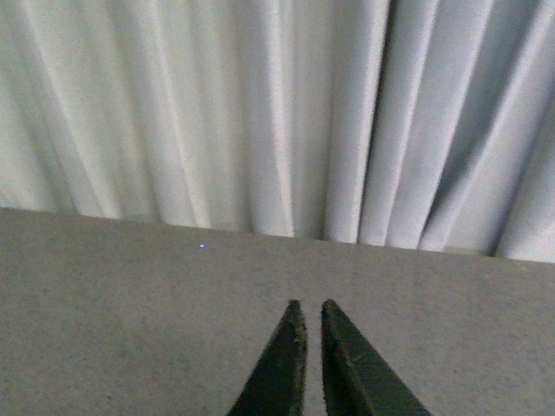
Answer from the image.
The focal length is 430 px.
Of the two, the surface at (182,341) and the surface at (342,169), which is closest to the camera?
The surface at (182,341).
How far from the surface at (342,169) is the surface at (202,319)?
0.231 meters.
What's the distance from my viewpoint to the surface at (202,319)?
0.437 meters.
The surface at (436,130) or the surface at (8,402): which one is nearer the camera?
The surface at (8,402).
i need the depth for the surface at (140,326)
0.430 meters.
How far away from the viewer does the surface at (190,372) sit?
0.382 meters.
